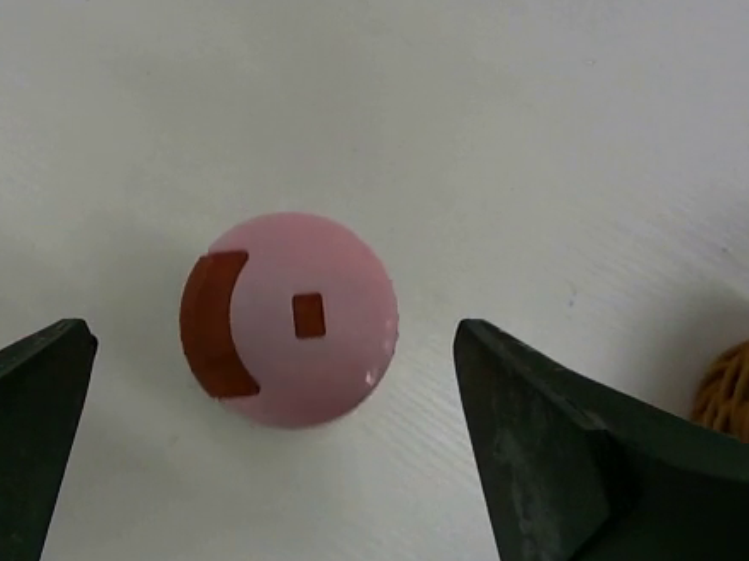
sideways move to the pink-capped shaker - 5 millimeters to the right
